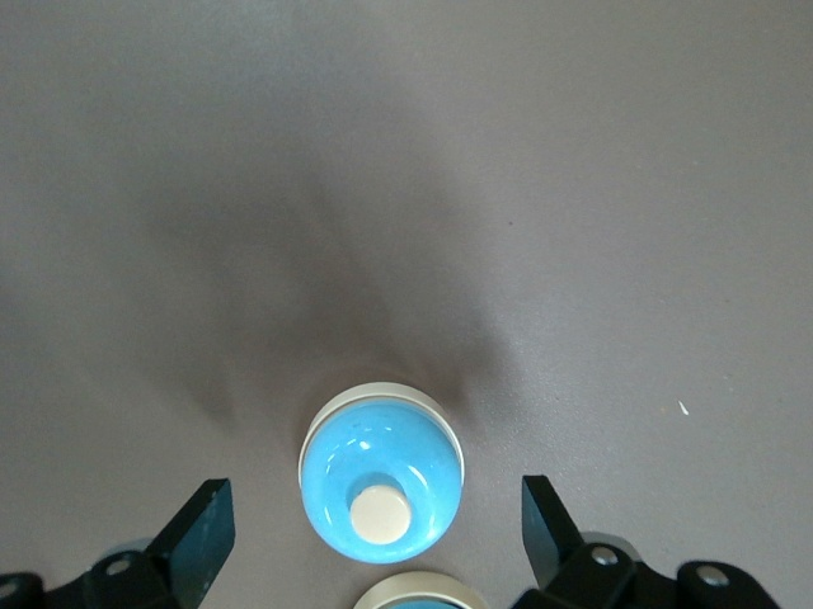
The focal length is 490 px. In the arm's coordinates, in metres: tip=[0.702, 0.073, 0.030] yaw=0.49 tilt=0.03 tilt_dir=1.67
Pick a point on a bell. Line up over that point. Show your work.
Bell: at (381, 472)
Spot straight below the gripper: (377, 485)
Error right in the image ≈ 0.002 m
Error up in the image ≈ 0.006 m
Image right, in the arm's axes = (cos(yaw), sin(yaw)) = (cos(0.49), sin(0.49)) = (0.882, 0.471)
Image up, in the arm's axes = (-sin(yaw), cos(yaw)) = (-0.471, 0.882)
Move = error right × image right + error up × image up = 0.002 × (0.882, 0.471) + 0.006 × (-0.471, 0.882) = (-0.001, 0.006) m
Goal = tip + move = (0.702, 0.073) + (-0.001, 0.006) = (0.701, 0.079) m
Length of the move = √((-0.001)² + 0.006²) = 0.006 m
Lined up before the move (within 0.02 m)? 0.006 < 0.02, so yes
